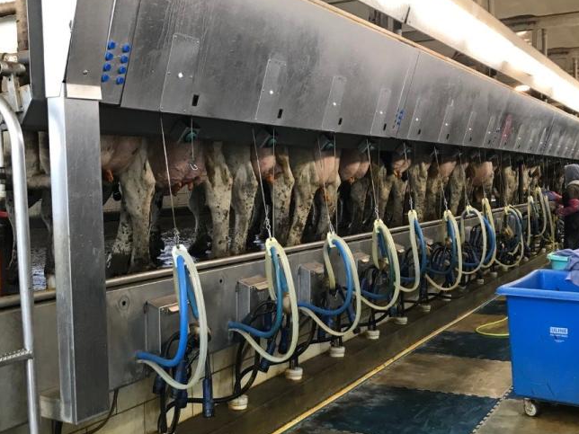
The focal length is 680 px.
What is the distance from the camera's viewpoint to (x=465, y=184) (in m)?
8.21

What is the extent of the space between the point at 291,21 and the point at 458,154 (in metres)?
4.58

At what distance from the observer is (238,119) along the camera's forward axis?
3427 millimetres

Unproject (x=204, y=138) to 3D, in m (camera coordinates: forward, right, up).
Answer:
(3.88, -0.48, 0.44)

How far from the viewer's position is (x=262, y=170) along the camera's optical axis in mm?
4345

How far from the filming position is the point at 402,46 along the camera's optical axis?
475cm

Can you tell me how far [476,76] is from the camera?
6443 mm

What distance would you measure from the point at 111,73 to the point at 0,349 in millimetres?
1071

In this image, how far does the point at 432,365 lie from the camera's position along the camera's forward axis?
5133 mm

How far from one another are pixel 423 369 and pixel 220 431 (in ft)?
6.84

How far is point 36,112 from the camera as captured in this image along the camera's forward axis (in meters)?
2.50

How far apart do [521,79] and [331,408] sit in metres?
4.78

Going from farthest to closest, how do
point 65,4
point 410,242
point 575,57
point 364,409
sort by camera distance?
point 575,57 > point 410,242 > point 364,409 > point 65,4

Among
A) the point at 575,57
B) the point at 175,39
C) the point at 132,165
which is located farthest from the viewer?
the point at 575,57

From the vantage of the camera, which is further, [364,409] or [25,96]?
[364,409]

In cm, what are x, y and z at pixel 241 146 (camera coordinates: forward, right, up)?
(427, -30, 43)

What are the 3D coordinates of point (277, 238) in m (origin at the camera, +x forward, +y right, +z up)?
(4.77, -0.08, -0.15)

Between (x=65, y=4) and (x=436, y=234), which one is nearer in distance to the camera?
(x=65, y=4)

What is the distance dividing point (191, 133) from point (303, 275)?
1276mm

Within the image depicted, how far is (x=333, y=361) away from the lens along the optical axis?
4.62 m

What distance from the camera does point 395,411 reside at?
4.12 meters

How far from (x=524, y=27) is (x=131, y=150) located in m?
7.81

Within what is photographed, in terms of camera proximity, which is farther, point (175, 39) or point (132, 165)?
point (132, 165)
